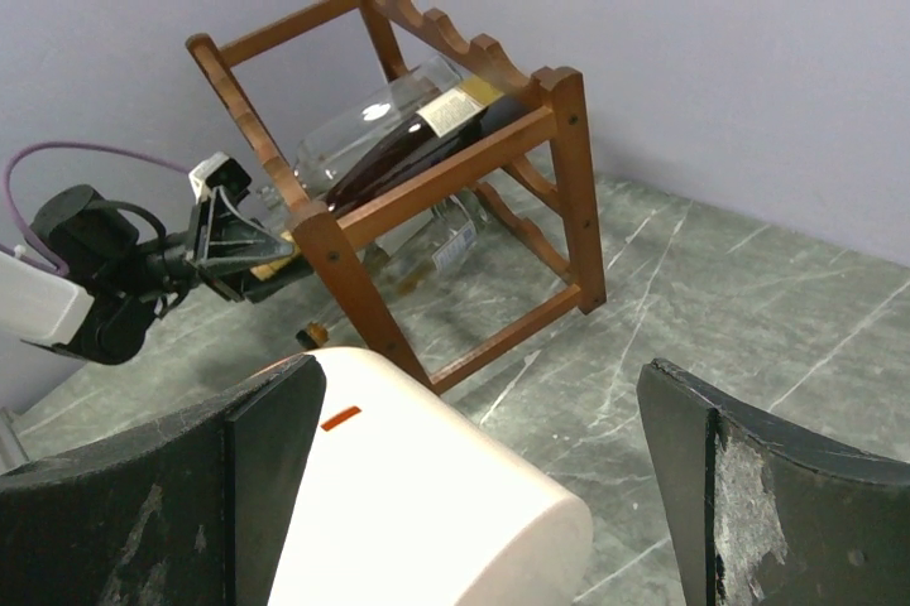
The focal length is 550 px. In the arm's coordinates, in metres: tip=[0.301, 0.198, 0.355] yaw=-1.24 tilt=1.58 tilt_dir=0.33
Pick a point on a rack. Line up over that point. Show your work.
Rack: at (549, 89)
Spot straight below the gripper: (548, 535)
Error right in the picture: about 0.024 m
Error up in the picture: about 0.288 m
Picture right, in the arm's axes = (cos(yaw), sin(yaw)) = (cos(-1.24), sin(-1.24)) = (0.325, -0.946)
Picture up, in the arm's axes = (-sin(yaw), cos(yaw)) = (0.946, 0.325)
Move = error right * picture right + error up * picture up = 0.024 * (0.325, -0.946) + 0.288 * (0.946, 0.325) = (0.280, 0.071) m
Target = tip + move = (0.301, 0.198) + (0.280, 0.071) = (0.581, 0.269) m
Length of the move = sqrt(0.280^2 + 0.071^2) = 0.289 m
Lined up already (within 0.02 m)? 0.289 >= 0.02, so no
